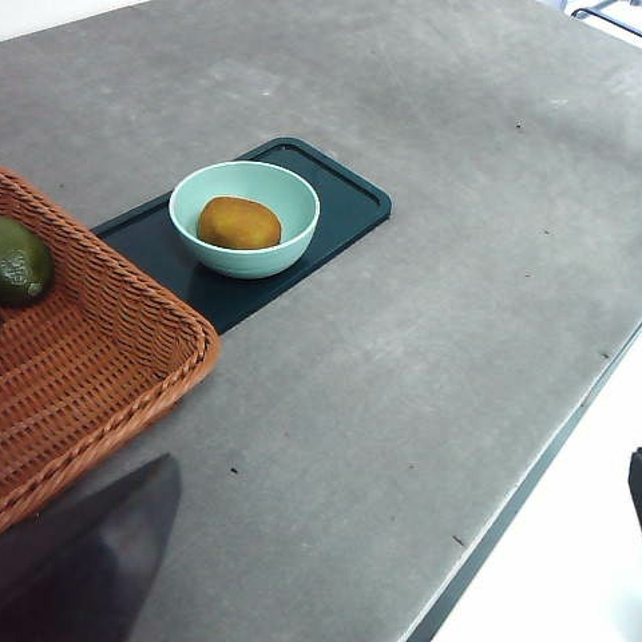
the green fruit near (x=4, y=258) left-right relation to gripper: left
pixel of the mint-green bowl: (x=244, y=218)
